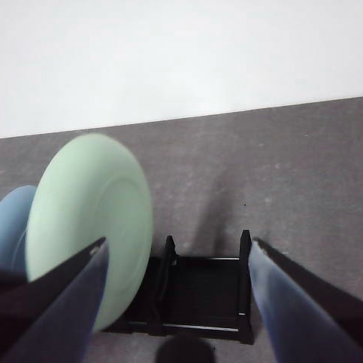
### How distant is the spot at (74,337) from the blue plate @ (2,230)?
I get 41 cm.

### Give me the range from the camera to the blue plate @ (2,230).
It's about 41 cm away.

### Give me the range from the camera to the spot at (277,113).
About 77 cm.

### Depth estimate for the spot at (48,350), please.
The camera is 5 cm from the spot at (48,350).

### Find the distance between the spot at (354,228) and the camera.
It's about 51 cm away.

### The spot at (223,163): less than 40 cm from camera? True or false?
false

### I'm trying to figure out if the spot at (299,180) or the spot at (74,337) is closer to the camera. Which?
the spot at (74,337)

